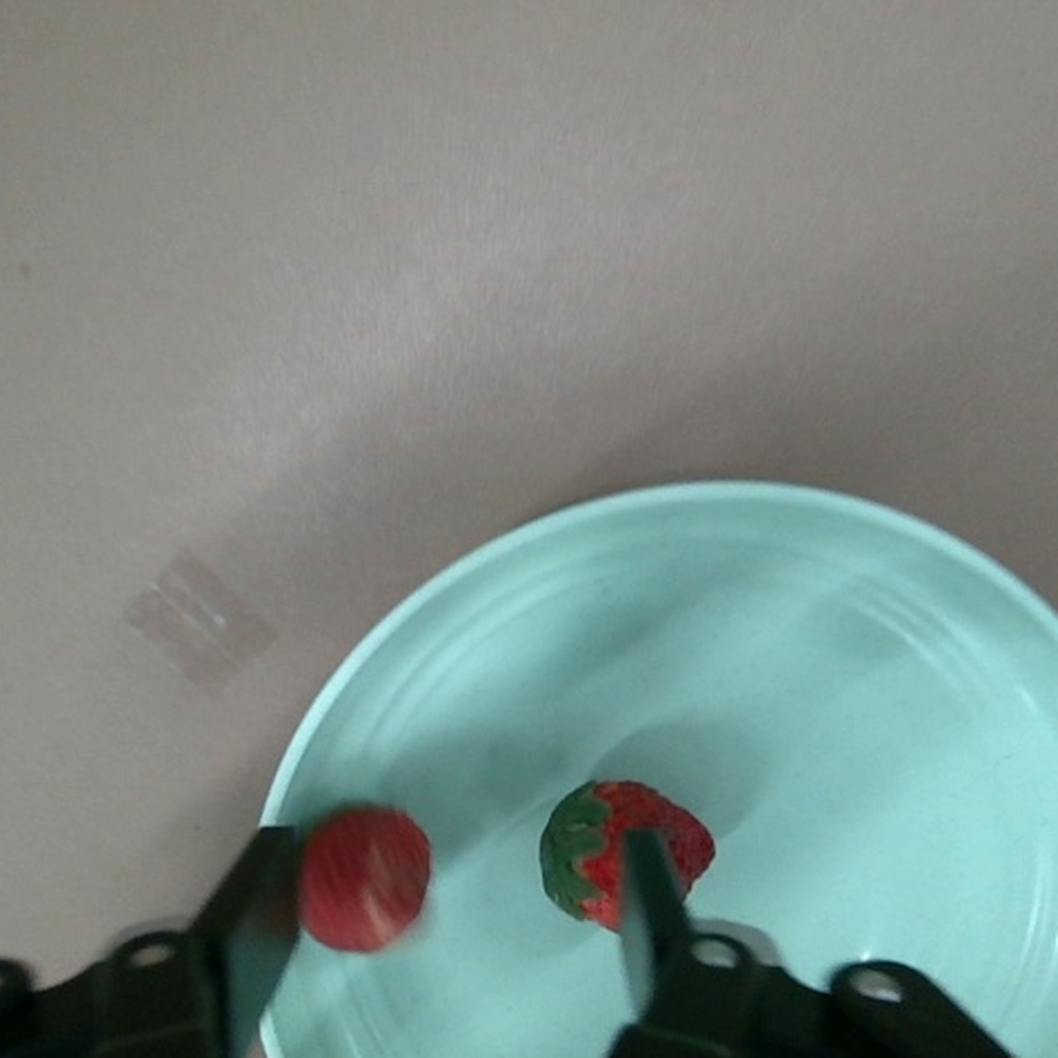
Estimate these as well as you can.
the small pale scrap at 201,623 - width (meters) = 0.027
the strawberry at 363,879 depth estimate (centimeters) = 16.7
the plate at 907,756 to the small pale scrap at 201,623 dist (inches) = 6.5
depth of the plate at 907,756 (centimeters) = 19.4
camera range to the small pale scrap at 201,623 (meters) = 0.198
